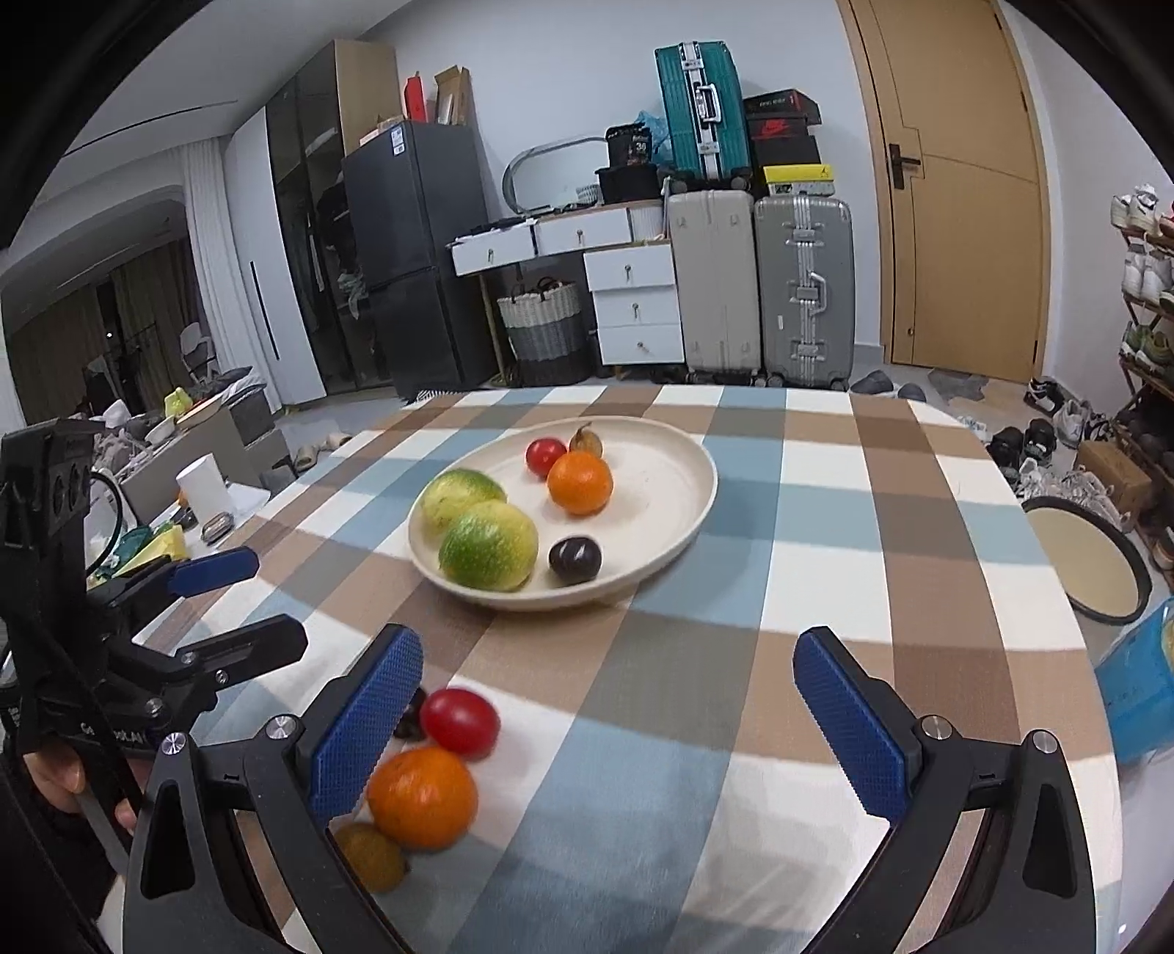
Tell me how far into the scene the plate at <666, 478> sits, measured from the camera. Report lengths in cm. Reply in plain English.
30.6 centimetres or so.
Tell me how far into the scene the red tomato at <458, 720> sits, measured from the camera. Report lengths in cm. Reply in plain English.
14.8 centimetres or so.
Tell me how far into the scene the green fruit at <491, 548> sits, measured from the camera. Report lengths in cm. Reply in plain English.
21.1 centimetres or so.
